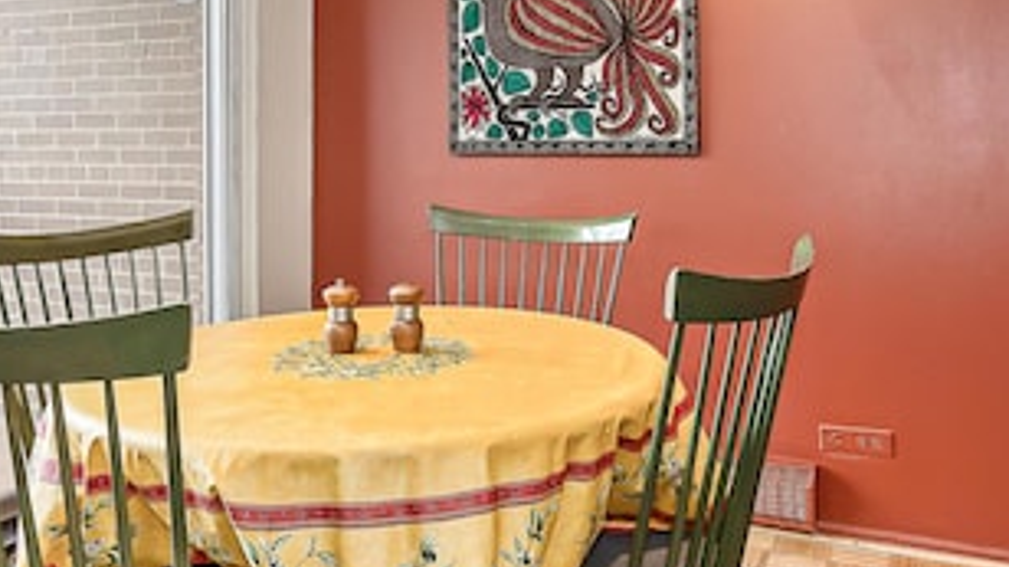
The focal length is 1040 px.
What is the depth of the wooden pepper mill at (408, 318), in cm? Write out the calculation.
Edge pixels: (406, 283), (406, 354)
Physical size ≈ 12.6 cm
Apparent size = 354 − 283 = 71 px
Distance = focal length × physical size / apparent size = 1040 × 12.6 / 71 = 184.6 cm
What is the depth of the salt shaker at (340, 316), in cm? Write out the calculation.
Edge pixels: (340, 278), (340, 354)
Physical size ≈ 13.4 cm
Apparent size = 354 − 278 = 76 px
Distance = focal length × physical size / apparent size = 1040 × 13.4 / 76 = 183.4 cm
